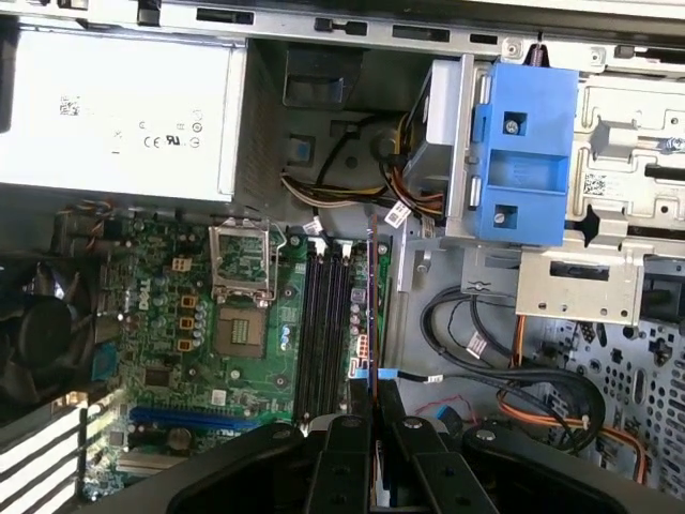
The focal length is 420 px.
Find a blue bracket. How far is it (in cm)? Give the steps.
Location: (521, 138)
Edges: (512, 242), (529, 67)
Size in the image = sqrt((529 - 512)^2 + (242 - 67)^2) = 176 px
Actual size: about 8.1 cm
Depth = focal length * actual size / size in the image = 420 * 8.1 / 176 = 19.3 cm
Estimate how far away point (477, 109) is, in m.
0.20
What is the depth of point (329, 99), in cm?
20.9
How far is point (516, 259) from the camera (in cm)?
30.5
